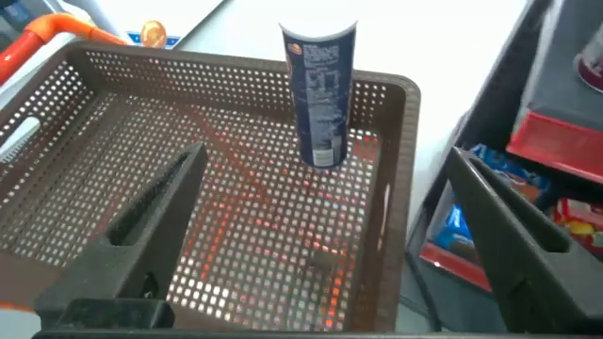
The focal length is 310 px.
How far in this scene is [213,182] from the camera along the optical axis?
0.42 meters
